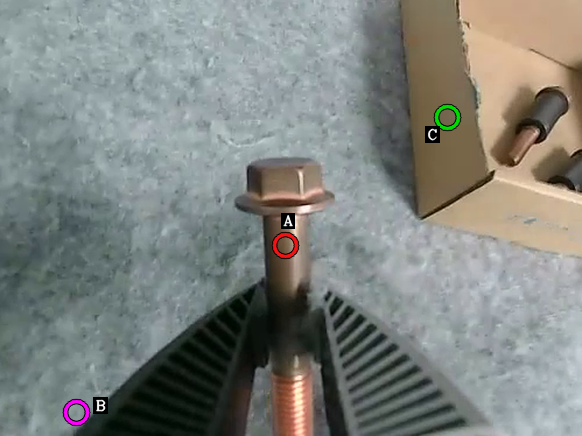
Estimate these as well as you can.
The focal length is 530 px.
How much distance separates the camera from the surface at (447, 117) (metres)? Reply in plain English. The camera depth at the surface at (447, 117) is 0.242 m.
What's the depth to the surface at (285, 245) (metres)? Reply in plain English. The camera is separated from the surface at (285, 245) by 0.109 m.
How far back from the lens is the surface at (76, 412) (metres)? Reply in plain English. The surface at (76, 412) appears at a camera distance of 0.163 m.
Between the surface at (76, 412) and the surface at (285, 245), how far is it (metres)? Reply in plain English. A string stretched from the surface at (285, 245) to the surface at (76, 412) would measure 0.099 m.
